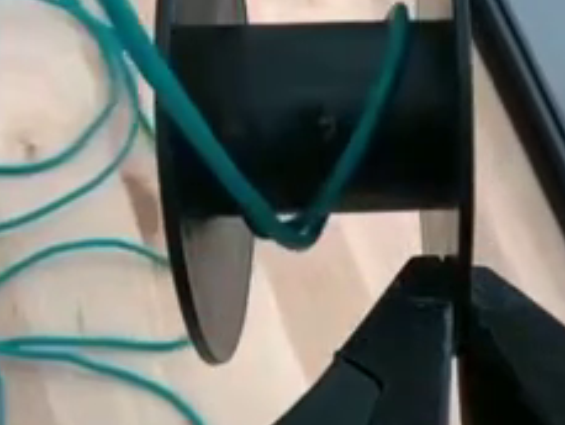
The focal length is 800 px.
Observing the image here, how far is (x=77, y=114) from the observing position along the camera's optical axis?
0.958 feet

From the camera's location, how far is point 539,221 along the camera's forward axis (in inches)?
15.86

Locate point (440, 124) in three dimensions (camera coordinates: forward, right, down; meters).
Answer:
(0.110, 0.022, -0.012)

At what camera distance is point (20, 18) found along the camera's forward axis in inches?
11.65

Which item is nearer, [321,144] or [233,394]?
[321,144]

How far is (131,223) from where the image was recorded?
0.937 feet

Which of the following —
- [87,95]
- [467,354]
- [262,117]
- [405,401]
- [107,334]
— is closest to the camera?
[405,401]

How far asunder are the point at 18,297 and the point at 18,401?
0.03 meters

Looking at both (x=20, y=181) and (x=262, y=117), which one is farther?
(x=20, y=181)

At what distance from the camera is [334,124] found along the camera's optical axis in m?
0.11

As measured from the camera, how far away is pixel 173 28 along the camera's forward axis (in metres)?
0.11

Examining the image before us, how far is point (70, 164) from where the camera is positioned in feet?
0.93

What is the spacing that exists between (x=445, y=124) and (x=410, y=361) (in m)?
0.05

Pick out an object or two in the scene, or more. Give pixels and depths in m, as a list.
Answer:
- black spool (314, 114): 0.113 m

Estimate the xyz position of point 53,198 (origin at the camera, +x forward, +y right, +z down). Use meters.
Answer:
(0.275, -0.075, -0.005)

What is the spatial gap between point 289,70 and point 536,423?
0.06m

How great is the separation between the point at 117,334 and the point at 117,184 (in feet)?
0.18

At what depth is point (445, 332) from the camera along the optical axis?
8.1 centimetres
